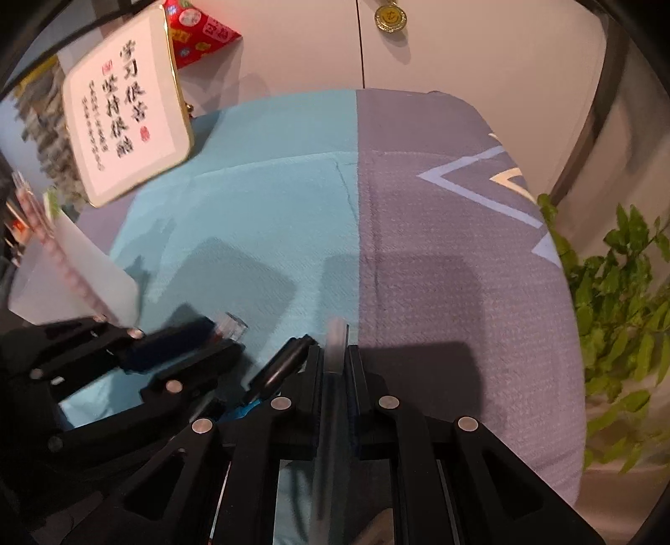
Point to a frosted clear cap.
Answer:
(335, 348)

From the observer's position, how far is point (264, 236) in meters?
0.17

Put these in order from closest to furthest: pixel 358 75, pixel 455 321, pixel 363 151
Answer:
1. pixel 455 321
2. pixel 363 151
3. pixel 358 75

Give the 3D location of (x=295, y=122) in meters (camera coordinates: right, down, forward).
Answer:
(-0.043, -0.185, 0.248)

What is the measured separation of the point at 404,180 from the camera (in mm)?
182

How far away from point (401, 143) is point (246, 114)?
0.22 metres

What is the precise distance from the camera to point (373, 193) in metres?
0.18

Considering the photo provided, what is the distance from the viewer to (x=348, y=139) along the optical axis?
0.22 meters

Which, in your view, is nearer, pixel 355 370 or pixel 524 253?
pixel 355 370

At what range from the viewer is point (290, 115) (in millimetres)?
259

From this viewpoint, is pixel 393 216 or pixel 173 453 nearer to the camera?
pixel 173 453

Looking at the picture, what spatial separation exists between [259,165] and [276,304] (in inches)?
5.60

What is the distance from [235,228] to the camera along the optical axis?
0.587 ft

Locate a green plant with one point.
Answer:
(619, 302)

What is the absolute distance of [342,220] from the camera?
6.69 inches

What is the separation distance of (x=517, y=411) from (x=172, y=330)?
0.19m

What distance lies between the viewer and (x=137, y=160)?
0.723 feet

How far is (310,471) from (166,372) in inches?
3.19

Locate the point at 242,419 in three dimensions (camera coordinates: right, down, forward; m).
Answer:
(-0.028, 0.041, 0.069)
